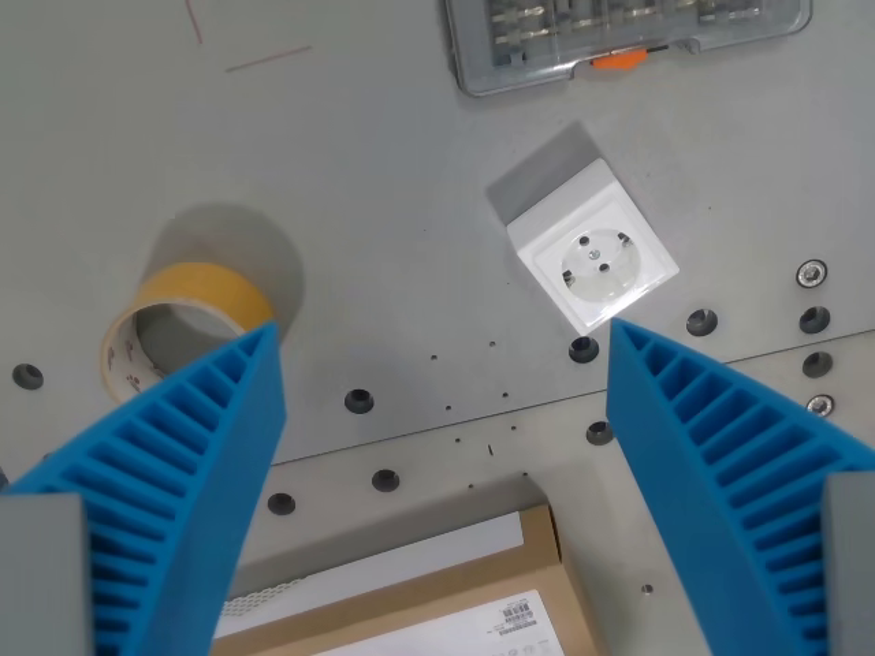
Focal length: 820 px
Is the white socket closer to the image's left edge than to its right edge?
No
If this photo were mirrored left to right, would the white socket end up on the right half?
No
